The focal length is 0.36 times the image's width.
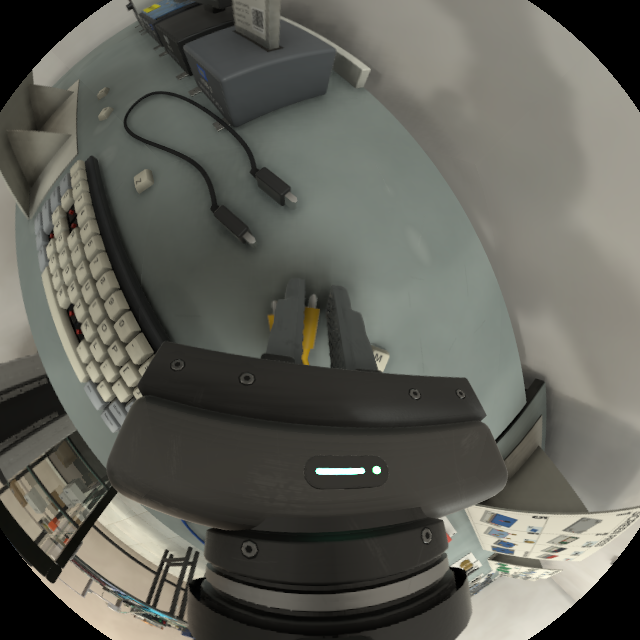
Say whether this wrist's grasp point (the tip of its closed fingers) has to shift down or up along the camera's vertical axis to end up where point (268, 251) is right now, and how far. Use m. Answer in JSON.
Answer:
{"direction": "up", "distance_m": 0.033}

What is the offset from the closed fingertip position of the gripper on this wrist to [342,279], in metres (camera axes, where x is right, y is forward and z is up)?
(0.019, 0.016, 0.013)

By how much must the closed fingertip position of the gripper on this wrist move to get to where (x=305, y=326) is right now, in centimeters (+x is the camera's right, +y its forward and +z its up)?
(-0.7, 0.4, -2.1)

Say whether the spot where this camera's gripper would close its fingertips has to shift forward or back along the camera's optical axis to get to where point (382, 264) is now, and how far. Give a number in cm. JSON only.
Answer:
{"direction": "forward", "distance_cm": 1.9}

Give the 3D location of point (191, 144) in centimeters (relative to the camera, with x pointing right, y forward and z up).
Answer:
(-11.5, 14.0, 15.7)

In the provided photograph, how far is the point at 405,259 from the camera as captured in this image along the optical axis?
0.569ft

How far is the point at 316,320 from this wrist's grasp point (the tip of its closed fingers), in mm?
18

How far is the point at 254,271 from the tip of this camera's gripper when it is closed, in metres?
0.049

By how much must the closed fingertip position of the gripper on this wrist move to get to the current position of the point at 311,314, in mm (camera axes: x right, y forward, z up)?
(-3, 3, -13)

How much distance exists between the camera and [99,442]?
0.482 ft

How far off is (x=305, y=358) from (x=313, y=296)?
0.044 meters

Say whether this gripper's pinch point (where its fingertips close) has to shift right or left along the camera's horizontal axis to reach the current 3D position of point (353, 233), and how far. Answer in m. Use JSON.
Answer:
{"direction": "right", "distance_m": 0.028}

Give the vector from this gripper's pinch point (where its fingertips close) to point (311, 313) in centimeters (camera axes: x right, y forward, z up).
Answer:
(-0.3, 0.3, -1.2)

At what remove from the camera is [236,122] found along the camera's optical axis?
0.136 metres

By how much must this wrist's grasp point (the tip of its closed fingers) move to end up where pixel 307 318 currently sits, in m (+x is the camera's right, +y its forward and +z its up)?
(-0.006, 0.004, -0.016)

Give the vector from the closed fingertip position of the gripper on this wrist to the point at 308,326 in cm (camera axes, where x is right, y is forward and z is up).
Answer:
(-0.5, 0.4, -2.1)

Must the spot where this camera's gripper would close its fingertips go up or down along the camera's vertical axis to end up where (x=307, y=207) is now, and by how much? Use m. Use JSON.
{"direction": "up", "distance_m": 0.069}

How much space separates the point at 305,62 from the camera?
97 mm
